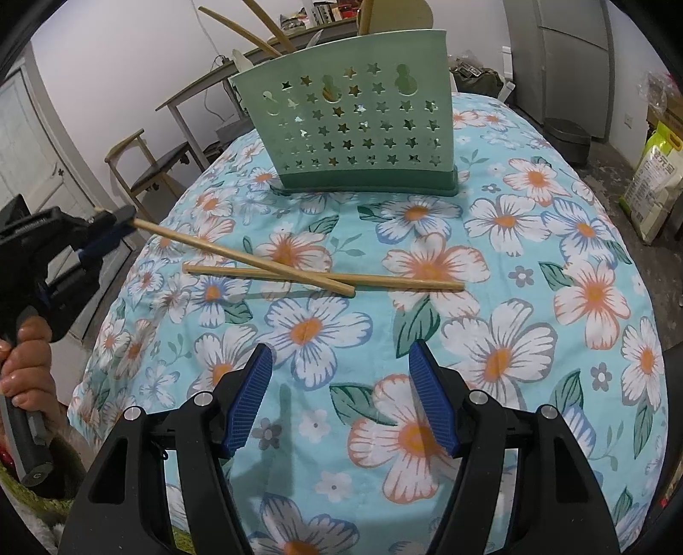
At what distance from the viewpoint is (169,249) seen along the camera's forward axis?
0.255 metres

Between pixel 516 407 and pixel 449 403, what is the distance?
0.060 m

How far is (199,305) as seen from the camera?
0.194 meters

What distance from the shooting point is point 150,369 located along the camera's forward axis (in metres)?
0.167

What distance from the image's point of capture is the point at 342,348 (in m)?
0.144

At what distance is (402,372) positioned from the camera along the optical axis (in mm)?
128

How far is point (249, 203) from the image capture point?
252 mm

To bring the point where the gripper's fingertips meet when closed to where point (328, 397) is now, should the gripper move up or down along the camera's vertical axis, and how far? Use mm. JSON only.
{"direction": "down", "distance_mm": 24}

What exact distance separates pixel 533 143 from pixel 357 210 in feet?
0.778

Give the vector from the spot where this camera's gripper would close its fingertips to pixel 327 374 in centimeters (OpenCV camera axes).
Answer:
(-0.7, 1.3, 0.8)

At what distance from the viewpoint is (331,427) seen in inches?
4.69

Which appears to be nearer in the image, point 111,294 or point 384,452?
point 384,452

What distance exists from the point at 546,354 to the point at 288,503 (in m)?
0.154

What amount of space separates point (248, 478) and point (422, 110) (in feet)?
0.858

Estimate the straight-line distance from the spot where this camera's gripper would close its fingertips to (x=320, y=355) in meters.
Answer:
0.020

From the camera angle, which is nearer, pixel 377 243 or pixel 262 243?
pixel 377 243

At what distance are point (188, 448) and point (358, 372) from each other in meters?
0.097

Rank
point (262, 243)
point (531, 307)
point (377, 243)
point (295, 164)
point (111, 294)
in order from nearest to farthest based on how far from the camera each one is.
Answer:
point (531, 307) → point (377, 243) → point (262, 243) → point (295, 164) → point (111, 294)

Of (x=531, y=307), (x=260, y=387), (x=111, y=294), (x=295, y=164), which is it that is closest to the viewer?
(x=260, y=387)

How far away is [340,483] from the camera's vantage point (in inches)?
3.89

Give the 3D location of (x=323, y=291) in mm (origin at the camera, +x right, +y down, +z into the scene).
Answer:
(-10, 6, 172)

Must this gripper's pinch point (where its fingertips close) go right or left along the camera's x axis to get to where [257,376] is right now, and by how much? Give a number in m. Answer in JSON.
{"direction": "left", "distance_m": 0.034}

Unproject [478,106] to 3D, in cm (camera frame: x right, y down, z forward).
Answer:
(20.3, -25.5, 27.8)

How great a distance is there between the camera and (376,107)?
16.7 cm

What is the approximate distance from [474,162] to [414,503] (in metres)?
0.270

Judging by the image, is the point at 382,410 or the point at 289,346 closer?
the point at 382,410

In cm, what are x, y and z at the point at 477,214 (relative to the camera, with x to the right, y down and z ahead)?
(10.6, -5.2, 17.6)
